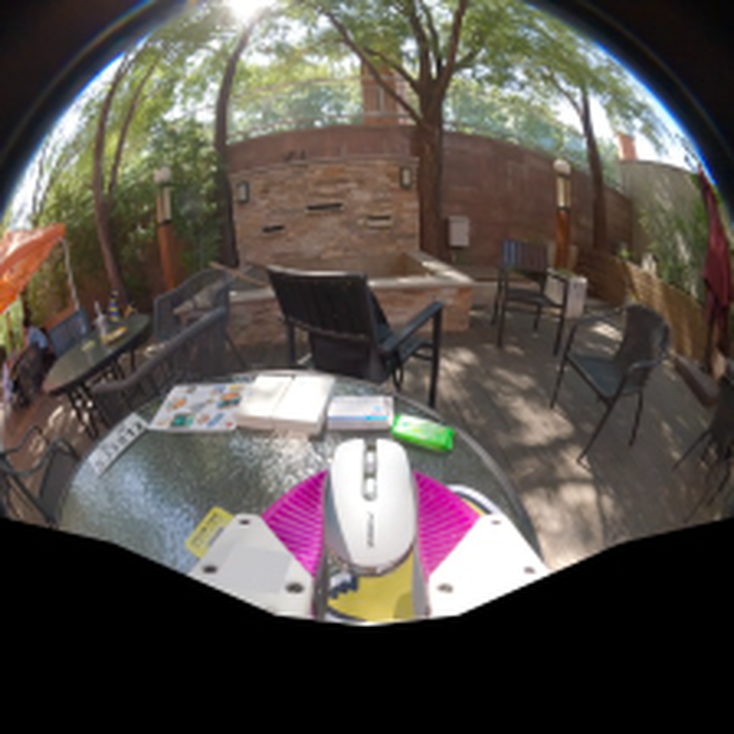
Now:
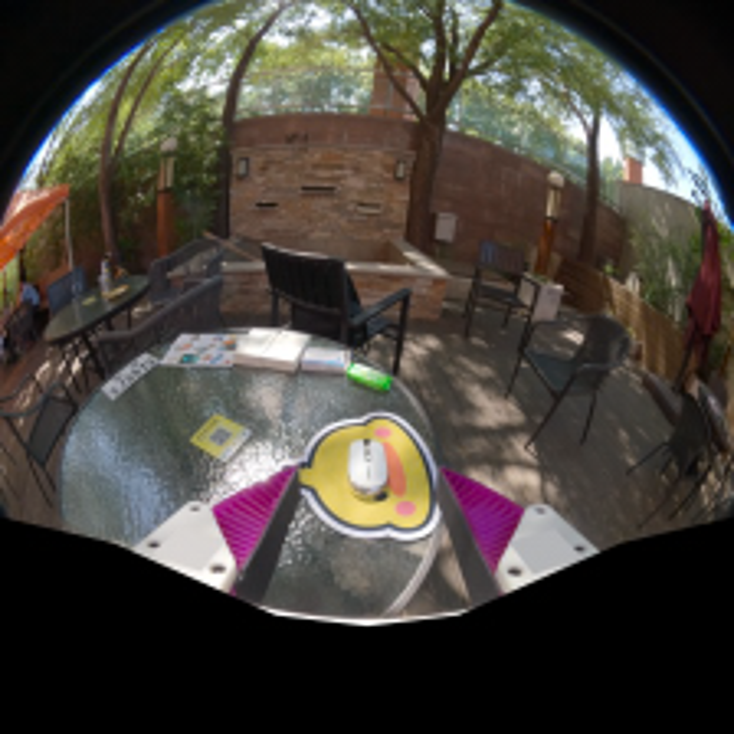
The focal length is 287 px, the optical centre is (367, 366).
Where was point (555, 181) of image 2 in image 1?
[562, 169]
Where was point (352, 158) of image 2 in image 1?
[354, 171]
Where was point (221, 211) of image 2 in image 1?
[226, 239]
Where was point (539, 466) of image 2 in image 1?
[593, 480]
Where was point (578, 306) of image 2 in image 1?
[601, 296]
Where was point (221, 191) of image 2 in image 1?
[223, 219]
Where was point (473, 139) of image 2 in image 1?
[472, 136]
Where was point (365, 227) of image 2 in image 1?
[378, 241]
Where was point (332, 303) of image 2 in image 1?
[357, 328]
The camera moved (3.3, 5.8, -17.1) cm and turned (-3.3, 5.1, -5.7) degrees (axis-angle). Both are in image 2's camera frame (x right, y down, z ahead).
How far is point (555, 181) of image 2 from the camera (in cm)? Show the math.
In image 1: (562, 169)
Lens distortion: too large to triangulate
Depth by eye ~ 261.1 cm
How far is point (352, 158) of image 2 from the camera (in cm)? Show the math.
In image 1: (354, 171)
Lens distortion: too large to triangulate
Depth by eye ~ 322.7 cm
